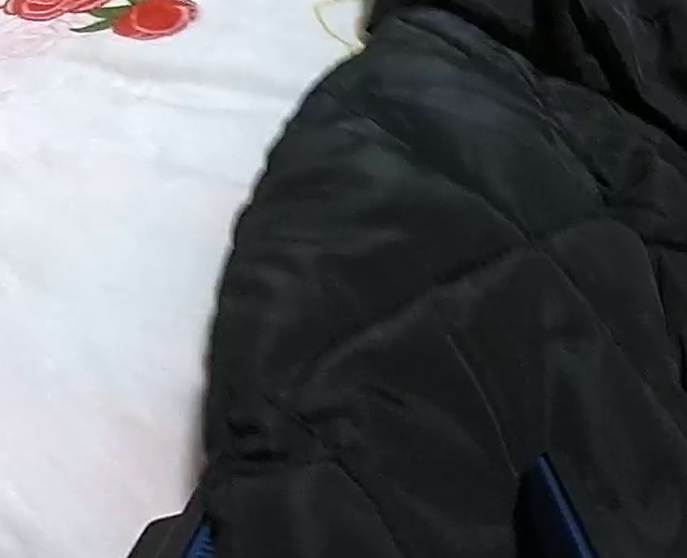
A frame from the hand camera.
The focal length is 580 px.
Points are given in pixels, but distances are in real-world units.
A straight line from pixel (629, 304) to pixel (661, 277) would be 21 mm long.
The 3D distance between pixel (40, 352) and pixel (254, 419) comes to 61 mm.
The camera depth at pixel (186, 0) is 297 mm.
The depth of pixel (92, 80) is 238 mm.
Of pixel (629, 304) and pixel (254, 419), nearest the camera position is pixel (254, 419).
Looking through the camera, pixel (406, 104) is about 168 mm away.
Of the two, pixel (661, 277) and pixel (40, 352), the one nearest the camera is pixel (40, 352).
